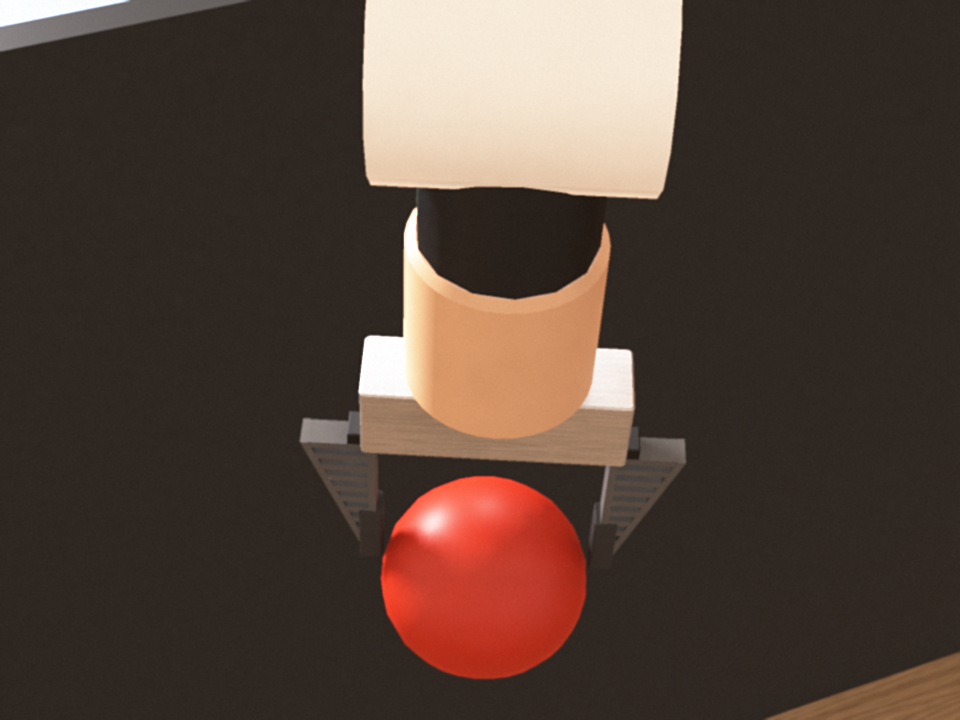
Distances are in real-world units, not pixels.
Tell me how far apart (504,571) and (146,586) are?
62.0 cm

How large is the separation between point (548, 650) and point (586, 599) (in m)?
0.798

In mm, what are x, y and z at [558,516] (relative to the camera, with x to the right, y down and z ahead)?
(31, 62, 648)

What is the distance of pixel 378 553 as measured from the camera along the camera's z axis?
65.0 cm

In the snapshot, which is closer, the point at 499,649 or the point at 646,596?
the point at 499,649

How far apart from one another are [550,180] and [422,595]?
0.720ft

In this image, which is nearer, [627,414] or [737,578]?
[627,414]

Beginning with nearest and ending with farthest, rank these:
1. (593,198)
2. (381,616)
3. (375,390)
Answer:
(593,198)
(375,390)
(381,616)

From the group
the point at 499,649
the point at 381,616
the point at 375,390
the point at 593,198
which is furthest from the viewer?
the point at 381,616

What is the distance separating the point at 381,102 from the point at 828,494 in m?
1.078

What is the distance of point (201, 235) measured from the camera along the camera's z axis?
95.0cm

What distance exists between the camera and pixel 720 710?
1708 millimetres

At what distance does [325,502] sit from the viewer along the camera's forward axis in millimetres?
1186

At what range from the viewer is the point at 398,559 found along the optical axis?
0.638 metres

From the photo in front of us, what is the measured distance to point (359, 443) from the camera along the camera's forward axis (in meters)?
0.600

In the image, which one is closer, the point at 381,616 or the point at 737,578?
the point at 381,616

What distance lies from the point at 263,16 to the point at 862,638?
1.099 meters

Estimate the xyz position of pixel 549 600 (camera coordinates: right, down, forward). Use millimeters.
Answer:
(27, 92, 628)

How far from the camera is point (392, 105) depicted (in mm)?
445

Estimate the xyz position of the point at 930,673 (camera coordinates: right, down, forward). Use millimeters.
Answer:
(498, 346, 1809)

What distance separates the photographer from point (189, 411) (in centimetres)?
106.0

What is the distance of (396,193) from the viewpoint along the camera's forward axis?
3.225 feet

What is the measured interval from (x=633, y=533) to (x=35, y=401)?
1.848ft
